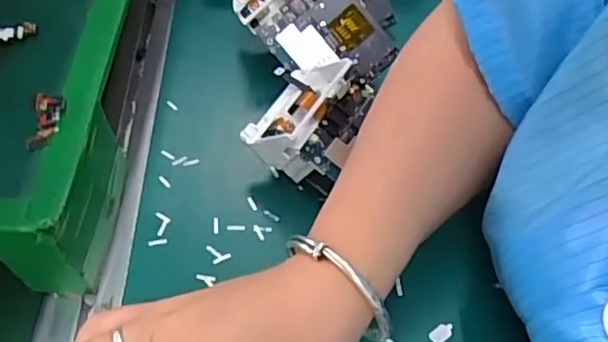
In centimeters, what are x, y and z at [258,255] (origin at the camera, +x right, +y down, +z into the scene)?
(-2.8, 5.2, 37.8)

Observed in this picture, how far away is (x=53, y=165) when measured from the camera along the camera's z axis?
0.311m

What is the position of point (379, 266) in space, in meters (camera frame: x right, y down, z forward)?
(0.034, 0.043, 0.274)

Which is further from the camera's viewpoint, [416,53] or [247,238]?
[247,238]

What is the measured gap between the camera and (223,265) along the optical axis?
37.4cm

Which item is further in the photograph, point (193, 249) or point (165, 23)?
point (165, 23)

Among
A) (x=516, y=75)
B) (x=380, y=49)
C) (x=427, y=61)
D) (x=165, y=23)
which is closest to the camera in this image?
(x=516, y=75)

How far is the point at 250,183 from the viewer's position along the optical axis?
16.38 inches

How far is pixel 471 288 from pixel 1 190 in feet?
0.860

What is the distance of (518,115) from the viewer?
29.8cm

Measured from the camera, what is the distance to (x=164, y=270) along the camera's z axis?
0.370 meters

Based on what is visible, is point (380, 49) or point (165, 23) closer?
point (380, 49)

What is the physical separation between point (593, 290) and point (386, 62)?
241 mm

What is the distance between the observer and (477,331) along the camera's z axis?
0.350m

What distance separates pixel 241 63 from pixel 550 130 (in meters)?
0.274

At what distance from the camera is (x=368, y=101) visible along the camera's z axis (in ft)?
1.269

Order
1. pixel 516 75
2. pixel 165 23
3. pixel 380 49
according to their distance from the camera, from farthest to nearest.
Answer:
pixel 165 23, pixel 380 49, pixel 516 75

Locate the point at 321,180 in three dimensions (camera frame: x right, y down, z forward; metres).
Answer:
(0.010, 0.006, 0.371)

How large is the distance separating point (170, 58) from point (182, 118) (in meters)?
0.062

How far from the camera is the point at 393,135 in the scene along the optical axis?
11.81 inches

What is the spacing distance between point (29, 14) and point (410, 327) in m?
0.300

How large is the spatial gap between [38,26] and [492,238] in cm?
29.0

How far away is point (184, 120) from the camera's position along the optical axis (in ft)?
1.451
